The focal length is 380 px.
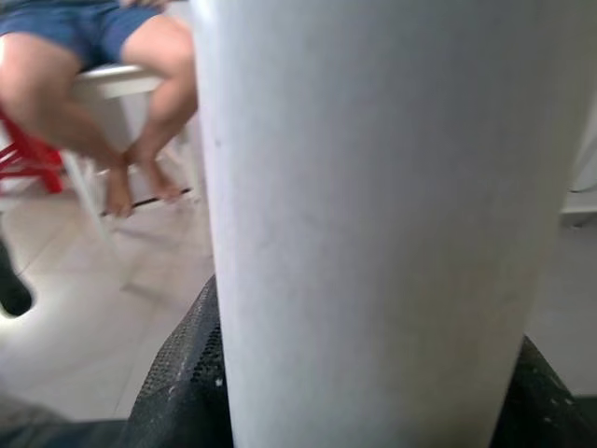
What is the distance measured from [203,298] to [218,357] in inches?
0.59

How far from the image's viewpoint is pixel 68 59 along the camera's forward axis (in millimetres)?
846

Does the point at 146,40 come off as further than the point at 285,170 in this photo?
Yes

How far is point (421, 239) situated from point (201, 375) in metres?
0.040

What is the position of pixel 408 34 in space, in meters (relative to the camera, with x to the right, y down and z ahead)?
(0.013, -0.022, 0.045)

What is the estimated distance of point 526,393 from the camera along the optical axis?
0.064 metres

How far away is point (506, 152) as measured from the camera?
0.162ft

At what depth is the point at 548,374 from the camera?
0.067 m

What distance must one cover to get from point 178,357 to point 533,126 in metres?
0.064

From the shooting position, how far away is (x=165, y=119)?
965mm

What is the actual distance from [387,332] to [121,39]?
3.297ft

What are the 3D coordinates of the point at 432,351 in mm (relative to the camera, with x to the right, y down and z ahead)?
(21, 20, 58)

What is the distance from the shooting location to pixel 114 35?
0.866 m

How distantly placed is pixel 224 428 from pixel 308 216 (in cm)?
3.7

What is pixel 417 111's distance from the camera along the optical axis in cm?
4.8

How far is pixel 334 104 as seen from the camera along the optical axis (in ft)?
0.159

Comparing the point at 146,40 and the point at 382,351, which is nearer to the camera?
the point at 382,351

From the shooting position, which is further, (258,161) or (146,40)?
(146,40)

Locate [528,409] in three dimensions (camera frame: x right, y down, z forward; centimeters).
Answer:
(3.9, 3.2, 6.3)

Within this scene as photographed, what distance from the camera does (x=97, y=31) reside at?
0.869 meters
